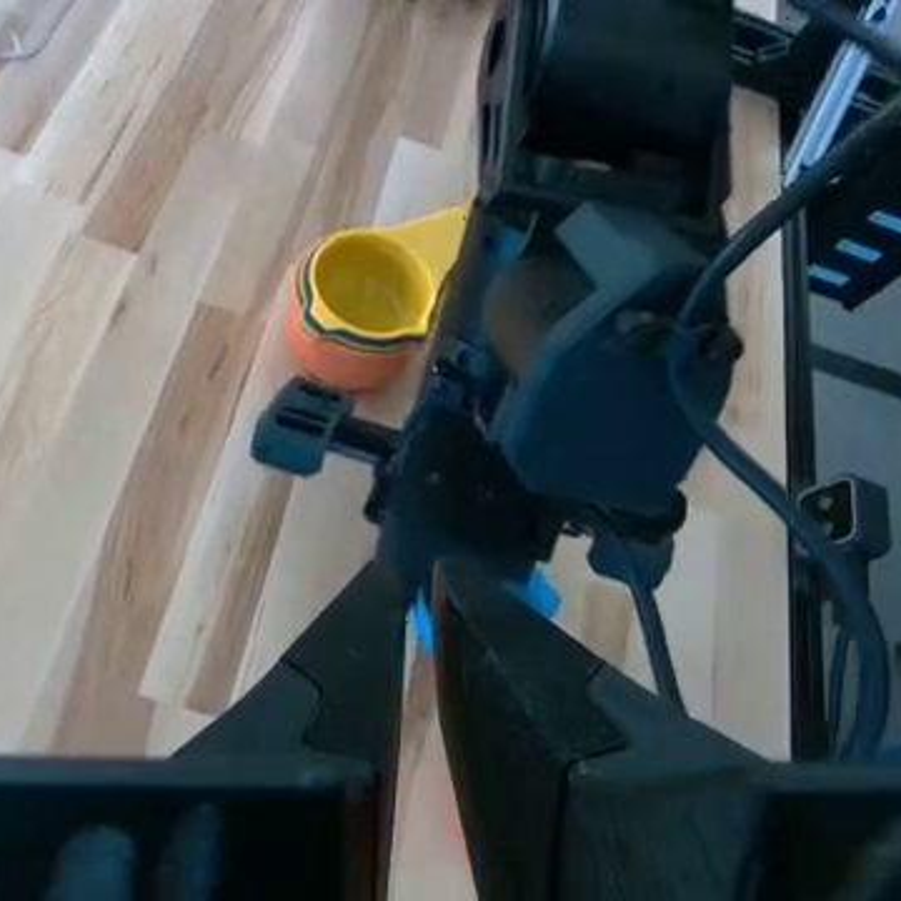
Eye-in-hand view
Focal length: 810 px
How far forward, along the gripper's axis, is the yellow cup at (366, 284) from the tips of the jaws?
Approx. 387 millimeters
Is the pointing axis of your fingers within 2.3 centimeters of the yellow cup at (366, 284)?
Yes
